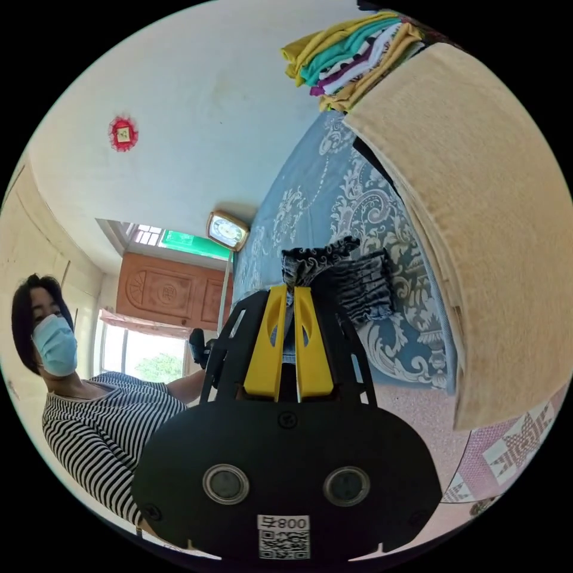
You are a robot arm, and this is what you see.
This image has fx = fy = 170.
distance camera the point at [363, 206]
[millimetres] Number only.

293

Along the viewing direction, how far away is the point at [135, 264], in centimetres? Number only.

203.6

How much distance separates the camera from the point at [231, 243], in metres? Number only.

1.558

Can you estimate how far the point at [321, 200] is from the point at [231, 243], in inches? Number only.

51.0

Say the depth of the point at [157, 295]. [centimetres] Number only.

226.5

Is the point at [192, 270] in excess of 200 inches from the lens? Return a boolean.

false

